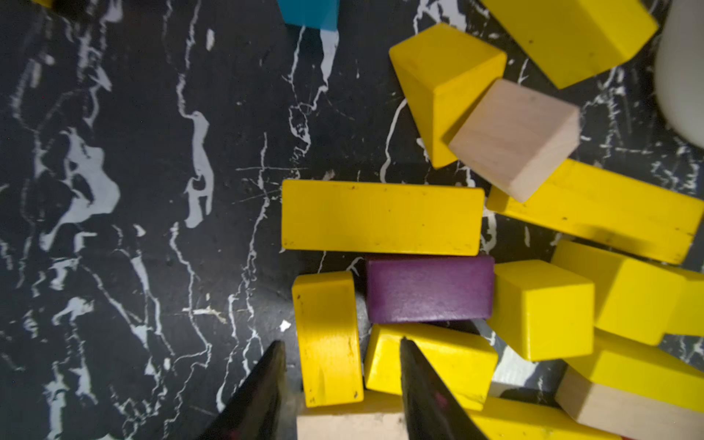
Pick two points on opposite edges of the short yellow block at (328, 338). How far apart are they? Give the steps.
Real size ≈ 2.8 cm
Edge pixels: (298, 342), (358, 335)
Apparent size = √((358 - 298)² + (342 - 335)²) = 60 px
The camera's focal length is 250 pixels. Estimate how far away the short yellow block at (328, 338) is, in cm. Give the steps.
Depth = focal length × real size / apparent size = 250 × 2.8 / 60 = 11.7 cm
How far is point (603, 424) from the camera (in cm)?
12.3
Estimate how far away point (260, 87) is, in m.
0.12
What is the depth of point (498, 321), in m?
0.12
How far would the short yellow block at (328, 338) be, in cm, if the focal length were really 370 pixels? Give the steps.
Depth = focal length × real size / apparent size = 370 × 2.8 / 60 = 17.3 cm
